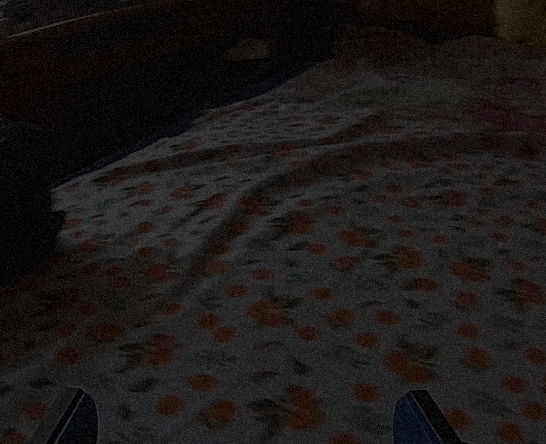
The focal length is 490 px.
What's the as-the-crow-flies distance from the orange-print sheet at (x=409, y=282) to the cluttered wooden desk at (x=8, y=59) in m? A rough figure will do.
about 1.0 meters
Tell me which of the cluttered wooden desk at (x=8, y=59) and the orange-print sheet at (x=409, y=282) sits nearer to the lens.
the orange-print sheet
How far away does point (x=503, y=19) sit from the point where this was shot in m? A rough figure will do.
about 1.4 meters
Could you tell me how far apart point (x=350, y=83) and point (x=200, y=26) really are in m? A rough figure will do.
about 0.7 meters
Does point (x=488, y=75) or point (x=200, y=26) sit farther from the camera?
point (x=200, y=26)
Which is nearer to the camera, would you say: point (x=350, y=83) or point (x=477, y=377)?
point (x=477, y=377)
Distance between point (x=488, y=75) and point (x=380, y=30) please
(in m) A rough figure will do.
about 0.4 meters
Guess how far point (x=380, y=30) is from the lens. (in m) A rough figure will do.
about 1.6 meters
